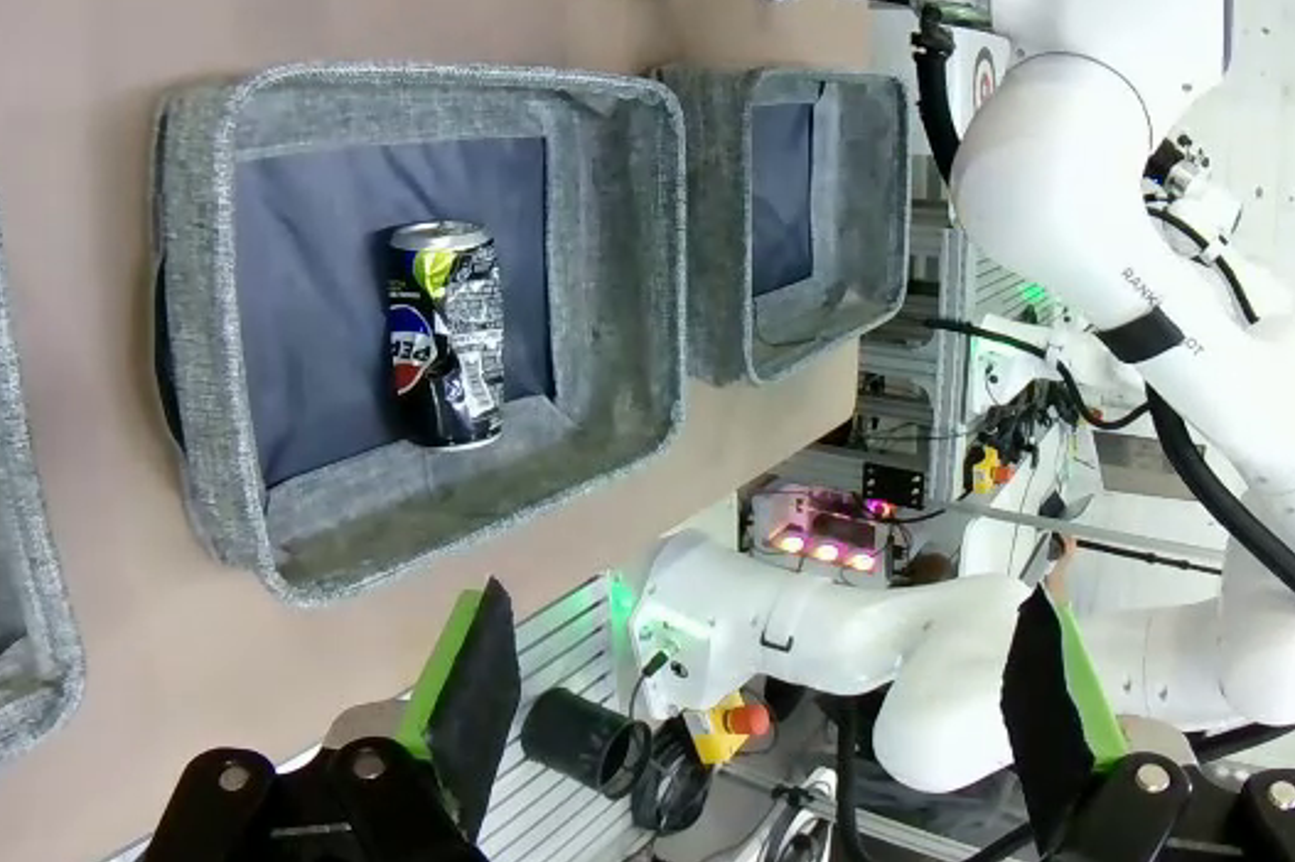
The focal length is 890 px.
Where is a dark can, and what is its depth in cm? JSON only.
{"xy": [446, 288], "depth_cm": 42.5}
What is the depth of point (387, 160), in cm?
42.3
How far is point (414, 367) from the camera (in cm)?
43.2
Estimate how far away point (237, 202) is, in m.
0.355
